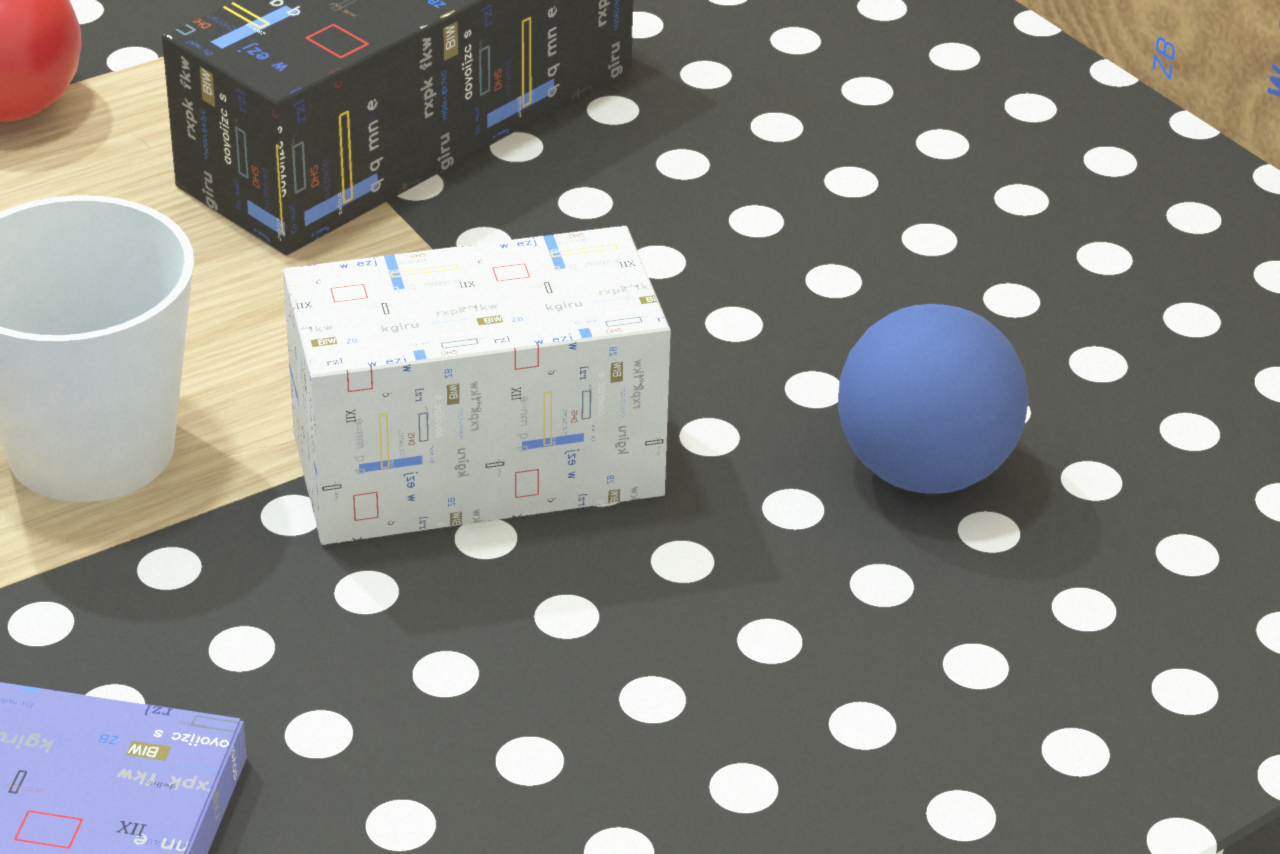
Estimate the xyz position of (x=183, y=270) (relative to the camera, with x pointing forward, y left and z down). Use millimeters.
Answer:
(1025, 156, -53)

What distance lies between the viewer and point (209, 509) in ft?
3.451

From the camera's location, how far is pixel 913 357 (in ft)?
3.369

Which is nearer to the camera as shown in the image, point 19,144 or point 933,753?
point 933,753

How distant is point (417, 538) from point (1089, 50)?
426 millimetres

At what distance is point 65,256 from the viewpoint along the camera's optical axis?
106.5 cm

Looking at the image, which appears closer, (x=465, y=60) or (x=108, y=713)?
(x=108, y=713)

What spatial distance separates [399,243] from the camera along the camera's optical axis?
117.8 centimetres

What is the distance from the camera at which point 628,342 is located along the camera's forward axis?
1.014 metres

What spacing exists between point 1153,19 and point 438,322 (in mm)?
400

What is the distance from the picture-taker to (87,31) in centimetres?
129.6

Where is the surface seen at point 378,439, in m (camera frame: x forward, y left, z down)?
(1.014, 0.088, 0.004)

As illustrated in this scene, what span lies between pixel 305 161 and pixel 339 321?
0.155 m

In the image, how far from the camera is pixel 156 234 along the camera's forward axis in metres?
1.051

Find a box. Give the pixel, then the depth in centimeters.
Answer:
[477,383], 101.0 centimeters

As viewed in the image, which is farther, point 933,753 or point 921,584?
point 921,584

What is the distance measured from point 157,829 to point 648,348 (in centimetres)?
23.7

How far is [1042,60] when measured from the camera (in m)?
1.294
